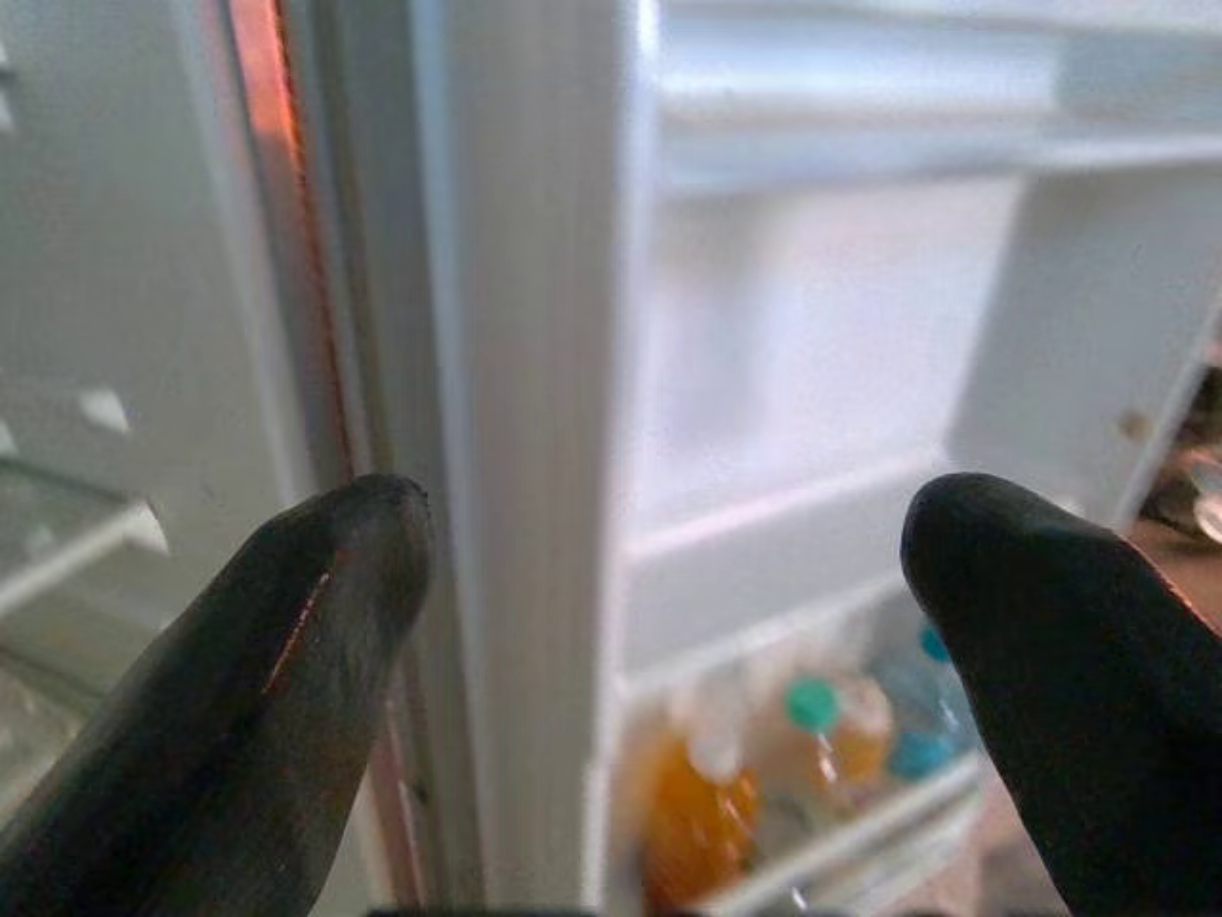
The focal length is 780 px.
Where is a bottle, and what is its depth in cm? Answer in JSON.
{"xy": [701, 820], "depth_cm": 44.0}
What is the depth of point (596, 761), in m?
0.283
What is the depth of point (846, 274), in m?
0.333
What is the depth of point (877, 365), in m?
0.376
